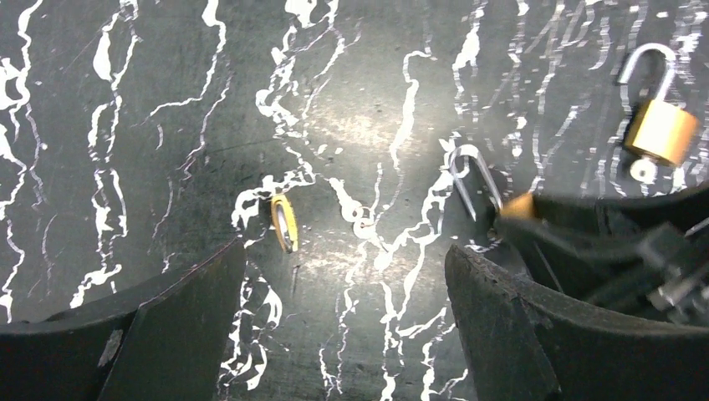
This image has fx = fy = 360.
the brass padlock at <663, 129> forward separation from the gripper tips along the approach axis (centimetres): 14.3
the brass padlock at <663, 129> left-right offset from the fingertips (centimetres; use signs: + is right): 25.0
